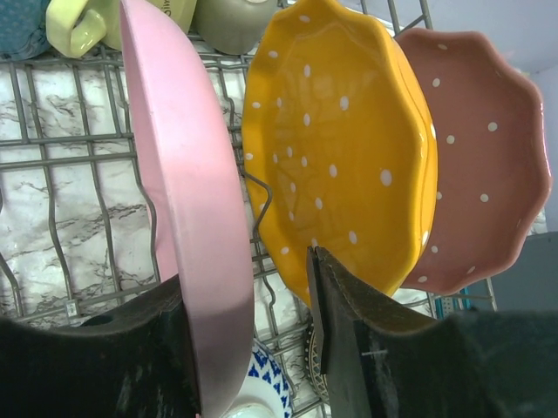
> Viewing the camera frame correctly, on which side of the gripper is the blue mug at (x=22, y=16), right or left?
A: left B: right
A
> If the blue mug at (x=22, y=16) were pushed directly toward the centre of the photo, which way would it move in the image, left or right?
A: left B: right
B
